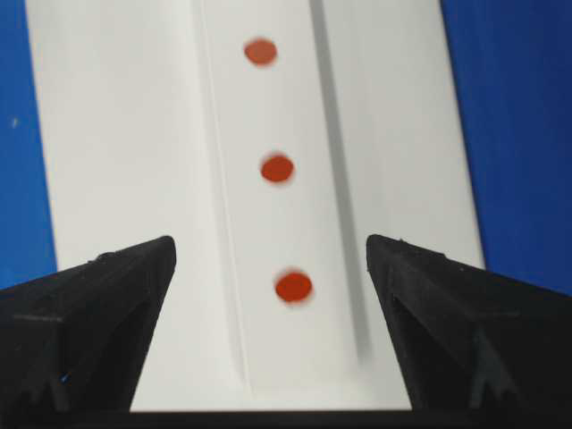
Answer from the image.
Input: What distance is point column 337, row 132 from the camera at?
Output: 12.4 in
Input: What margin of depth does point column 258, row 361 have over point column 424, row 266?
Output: 6.5 in
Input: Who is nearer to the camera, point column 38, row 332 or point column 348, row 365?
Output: Point column 38, row 332
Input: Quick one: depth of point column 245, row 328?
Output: 11.1 in
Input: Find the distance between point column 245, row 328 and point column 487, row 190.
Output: 6.3 in
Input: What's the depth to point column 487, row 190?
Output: 13.1 in
